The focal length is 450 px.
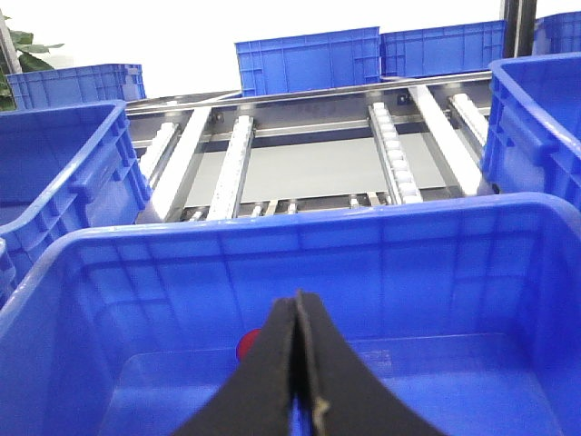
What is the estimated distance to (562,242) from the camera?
13.68 inches

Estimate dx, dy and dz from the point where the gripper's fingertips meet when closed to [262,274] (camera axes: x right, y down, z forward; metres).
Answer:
(-0.026, 0.030, 0.292)

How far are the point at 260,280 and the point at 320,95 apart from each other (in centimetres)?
69.1

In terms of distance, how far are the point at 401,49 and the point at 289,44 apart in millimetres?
543

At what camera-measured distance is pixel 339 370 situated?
0.258 feet

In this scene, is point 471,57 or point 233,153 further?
point 471,57

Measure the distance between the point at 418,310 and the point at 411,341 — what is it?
0.042m

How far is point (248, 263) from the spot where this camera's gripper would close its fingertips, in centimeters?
28.8

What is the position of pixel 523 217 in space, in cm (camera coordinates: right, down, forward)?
(19.4, 0.8, 37.0)

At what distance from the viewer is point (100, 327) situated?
0.430 m

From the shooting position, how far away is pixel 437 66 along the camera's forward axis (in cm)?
166.8

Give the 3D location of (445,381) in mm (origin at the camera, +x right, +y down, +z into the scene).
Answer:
(146, 160, 417)

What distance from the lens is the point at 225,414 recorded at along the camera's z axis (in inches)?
2.61

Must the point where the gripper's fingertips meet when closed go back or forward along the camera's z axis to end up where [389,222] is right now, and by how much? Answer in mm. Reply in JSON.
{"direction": "forward", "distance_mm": 257}

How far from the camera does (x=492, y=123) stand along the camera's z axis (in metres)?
0.635

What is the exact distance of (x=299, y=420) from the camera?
10.4 cm

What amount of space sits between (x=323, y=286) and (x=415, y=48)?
1.476 meters

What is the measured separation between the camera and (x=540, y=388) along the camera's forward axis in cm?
40.0

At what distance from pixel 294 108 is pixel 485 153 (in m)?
0.475

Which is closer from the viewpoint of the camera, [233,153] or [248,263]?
[248,263]

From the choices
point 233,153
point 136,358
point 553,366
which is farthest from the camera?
point 233,153

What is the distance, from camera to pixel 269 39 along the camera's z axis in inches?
52.55

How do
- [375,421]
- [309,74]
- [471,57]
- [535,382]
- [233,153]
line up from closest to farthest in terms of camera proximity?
[375,421] < [535,382] < [233,153] < [309,74] < [471,57]

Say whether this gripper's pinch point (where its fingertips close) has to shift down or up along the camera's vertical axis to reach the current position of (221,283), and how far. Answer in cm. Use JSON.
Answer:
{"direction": "down", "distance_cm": 3.9}

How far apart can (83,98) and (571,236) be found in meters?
1.757

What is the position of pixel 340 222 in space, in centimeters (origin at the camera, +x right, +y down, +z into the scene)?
(4.5, 1.3, 37.5)
